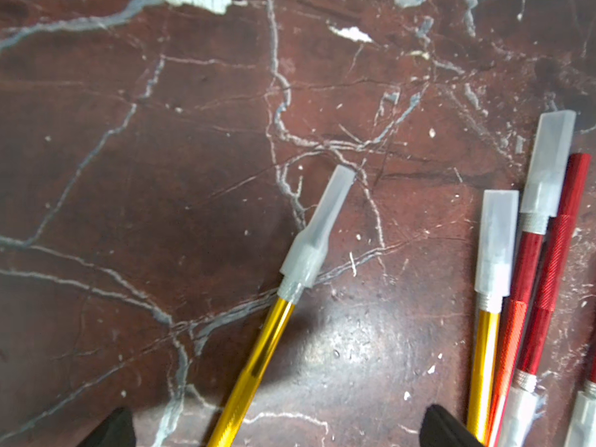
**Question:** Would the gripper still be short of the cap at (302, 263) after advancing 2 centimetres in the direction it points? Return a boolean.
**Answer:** true

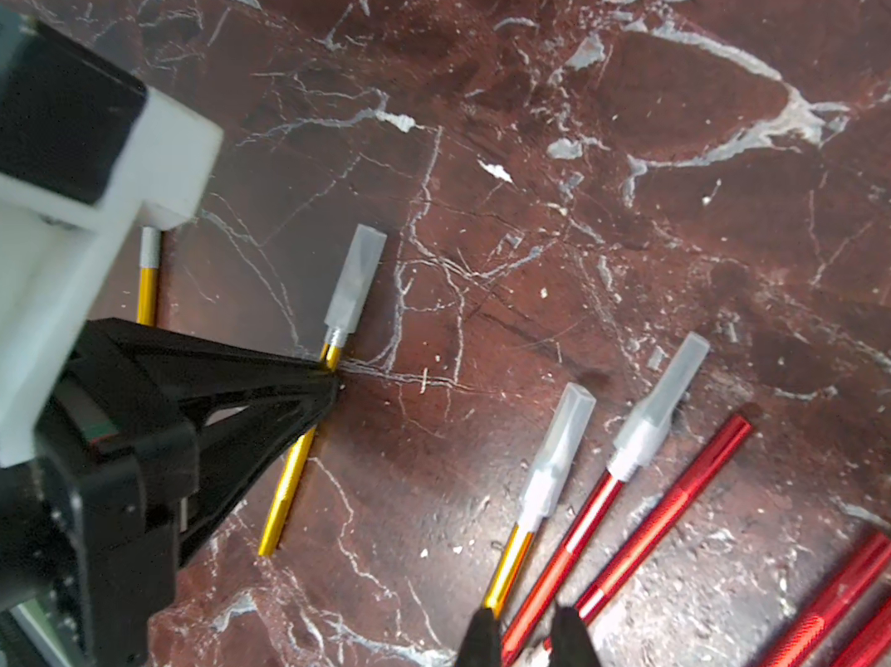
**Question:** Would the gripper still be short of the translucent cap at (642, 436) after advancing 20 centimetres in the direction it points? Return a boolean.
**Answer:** false

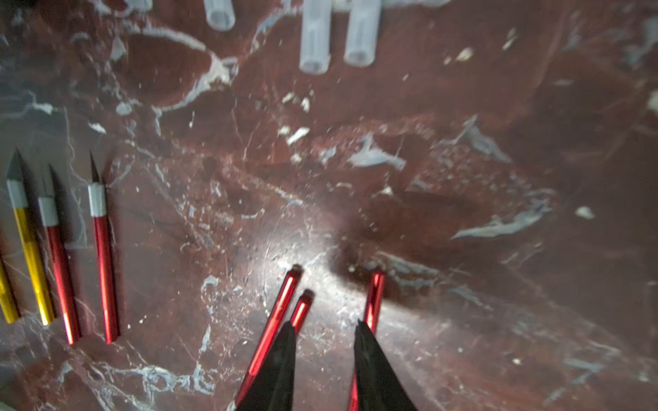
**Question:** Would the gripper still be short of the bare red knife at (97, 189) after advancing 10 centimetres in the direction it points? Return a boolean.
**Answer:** false

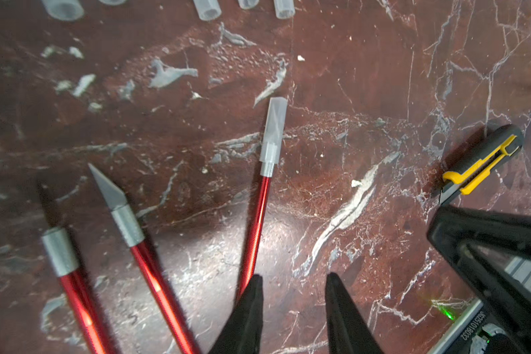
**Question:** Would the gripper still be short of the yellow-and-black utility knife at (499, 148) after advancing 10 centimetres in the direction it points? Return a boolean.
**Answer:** true

